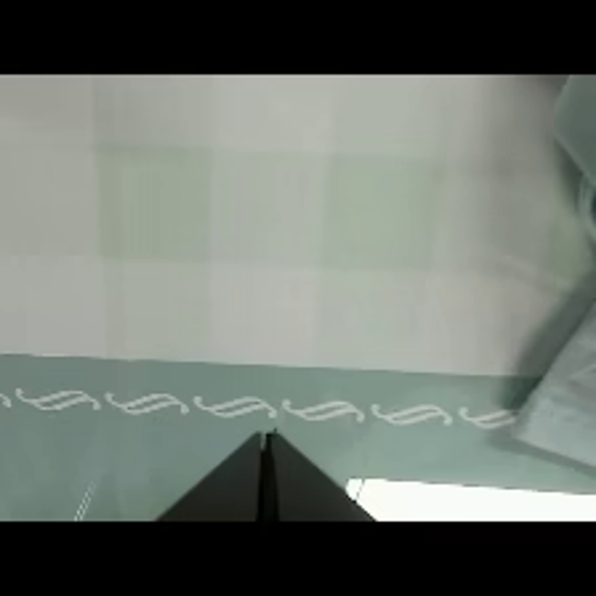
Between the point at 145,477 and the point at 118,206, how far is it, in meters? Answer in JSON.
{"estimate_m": 0.124}
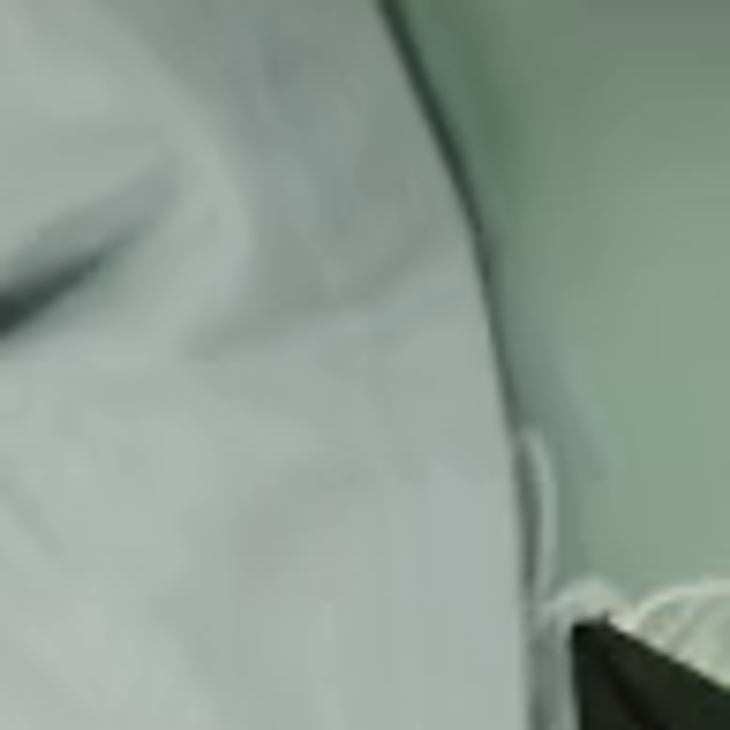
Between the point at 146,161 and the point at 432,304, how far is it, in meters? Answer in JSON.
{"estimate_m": 0.053}
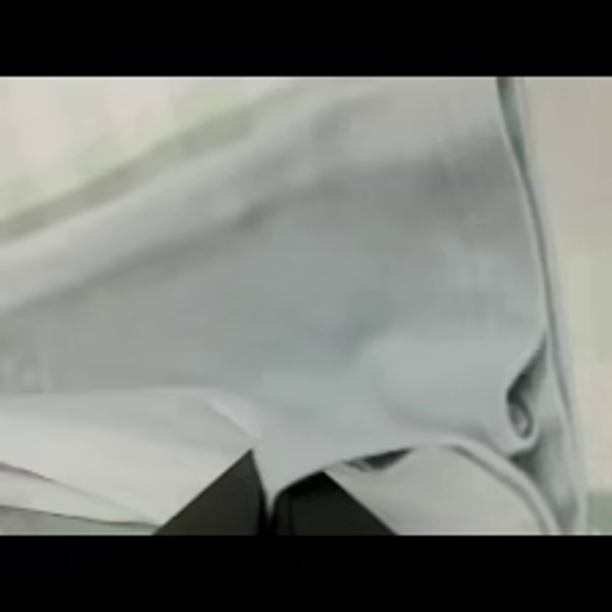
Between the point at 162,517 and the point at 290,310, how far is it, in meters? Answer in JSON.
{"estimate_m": 0.133}
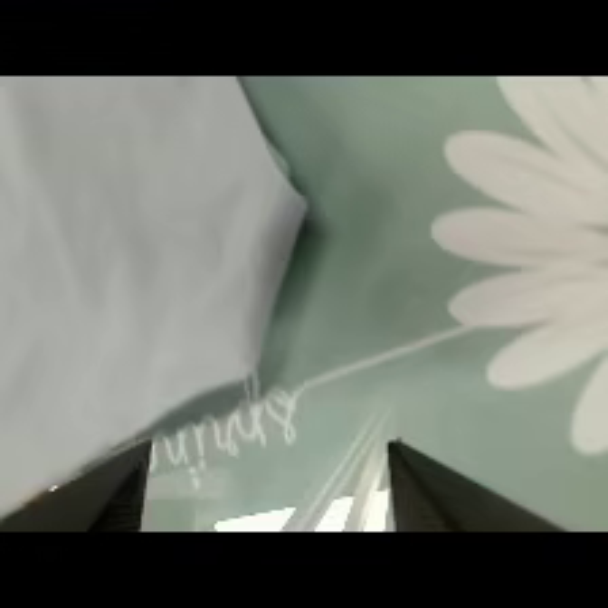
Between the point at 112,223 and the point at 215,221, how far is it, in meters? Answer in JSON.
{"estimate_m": 0.047}
